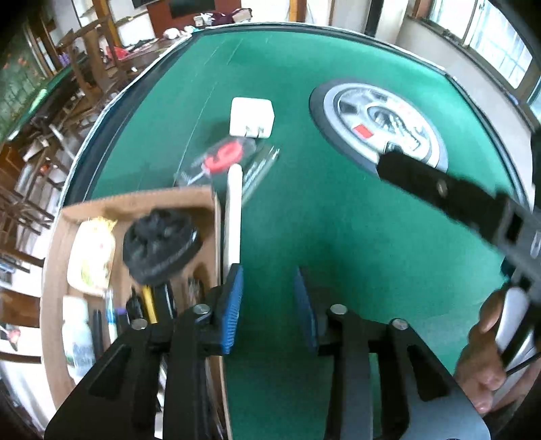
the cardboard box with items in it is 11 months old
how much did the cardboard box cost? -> can't tell from the photo
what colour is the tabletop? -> green
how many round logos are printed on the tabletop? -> just one
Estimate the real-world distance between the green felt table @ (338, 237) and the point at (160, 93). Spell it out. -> Three hundred forty-five millimetres
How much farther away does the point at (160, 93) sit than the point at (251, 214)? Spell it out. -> Eighty-four millimetres
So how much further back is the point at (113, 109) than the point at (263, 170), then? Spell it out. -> Sixty-four millimetres
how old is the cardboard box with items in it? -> 11 months
